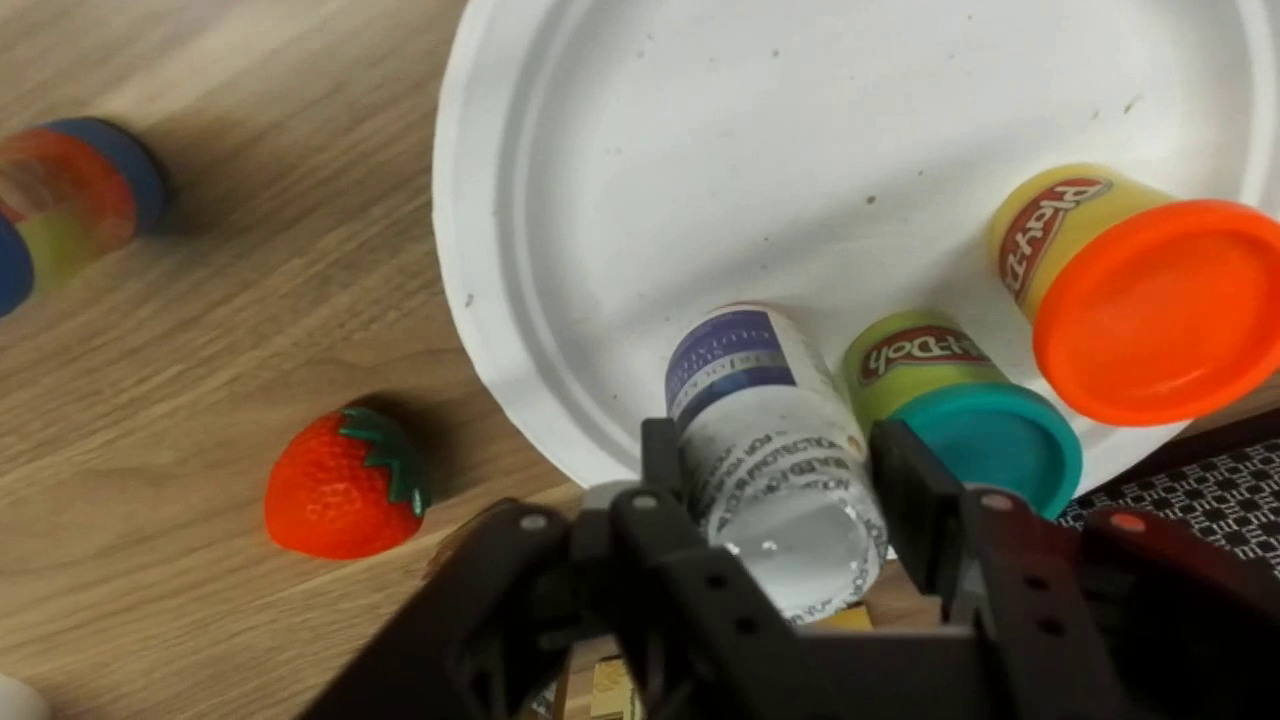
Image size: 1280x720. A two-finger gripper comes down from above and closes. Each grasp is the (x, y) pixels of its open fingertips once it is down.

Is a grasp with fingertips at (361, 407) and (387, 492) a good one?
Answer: No

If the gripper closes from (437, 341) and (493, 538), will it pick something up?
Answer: No

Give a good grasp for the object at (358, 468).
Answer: [[269, 403], [467, 502]]

